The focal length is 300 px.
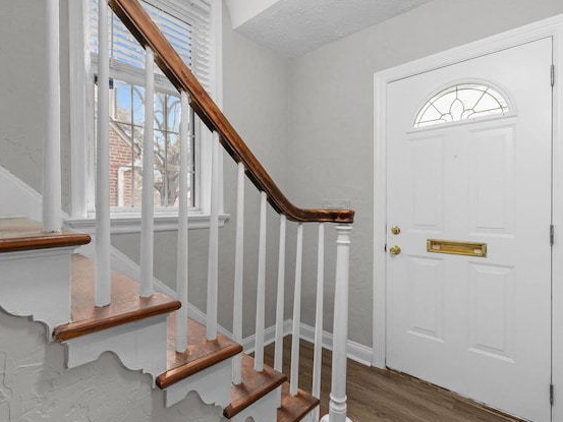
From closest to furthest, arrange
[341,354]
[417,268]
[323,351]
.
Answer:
1. [341,354]
2. [417,268]
3. [323,351]

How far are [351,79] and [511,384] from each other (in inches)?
92.4

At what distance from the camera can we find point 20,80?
1.44 m

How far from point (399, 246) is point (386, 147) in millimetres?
749

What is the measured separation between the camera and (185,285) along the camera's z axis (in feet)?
2.99

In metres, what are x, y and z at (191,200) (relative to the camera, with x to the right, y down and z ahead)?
(-0.68, -0.08, 2.28)

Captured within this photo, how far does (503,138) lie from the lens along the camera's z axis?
1.82m

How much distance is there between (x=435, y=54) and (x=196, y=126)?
1761 millimetres

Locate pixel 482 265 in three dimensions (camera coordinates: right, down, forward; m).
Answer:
(1.27, 0.35, 1.91)

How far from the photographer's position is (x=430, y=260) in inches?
82.8

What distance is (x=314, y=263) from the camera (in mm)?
2742

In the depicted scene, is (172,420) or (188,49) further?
(188,49)

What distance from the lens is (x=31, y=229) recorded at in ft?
2.31

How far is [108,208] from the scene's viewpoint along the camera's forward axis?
74cm

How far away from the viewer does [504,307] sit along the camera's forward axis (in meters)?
1.83

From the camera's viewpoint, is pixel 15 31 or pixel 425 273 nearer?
pixel 15 31

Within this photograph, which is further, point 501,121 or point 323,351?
point 323,351

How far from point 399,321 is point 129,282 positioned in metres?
1.94

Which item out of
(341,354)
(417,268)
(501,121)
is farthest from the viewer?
(417,268)

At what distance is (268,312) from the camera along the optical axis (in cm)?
273

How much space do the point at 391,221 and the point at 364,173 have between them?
43 cm

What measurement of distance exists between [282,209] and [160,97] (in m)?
1.44

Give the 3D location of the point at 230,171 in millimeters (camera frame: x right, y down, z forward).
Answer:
(-411, -321, 2430)
